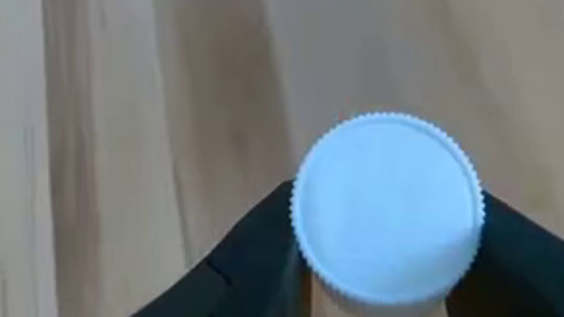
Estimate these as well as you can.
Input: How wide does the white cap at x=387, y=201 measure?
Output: 1.0 in
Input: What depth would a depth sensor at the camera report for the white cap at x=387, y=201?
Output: 3.3 in
